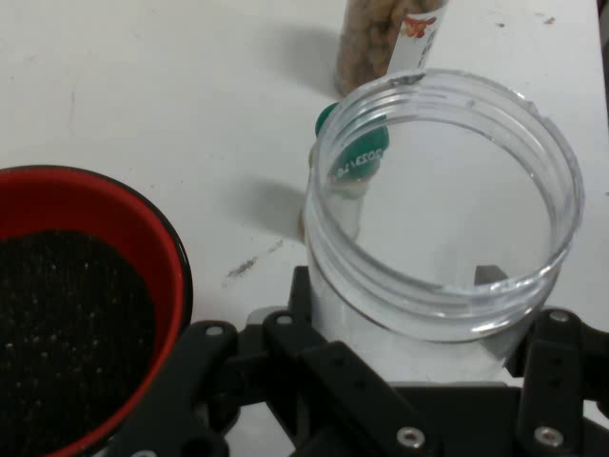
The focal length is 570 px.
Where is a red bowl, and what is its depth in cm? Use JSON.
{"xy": [43, 197], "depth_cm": 31.2}
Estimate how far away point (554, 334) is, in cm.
14.1
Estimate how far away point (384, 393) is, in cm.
10.5
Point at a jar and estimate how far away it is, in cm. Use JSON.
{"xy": [385, 32], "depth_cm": 36.7}
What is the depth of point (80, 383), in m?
0.282
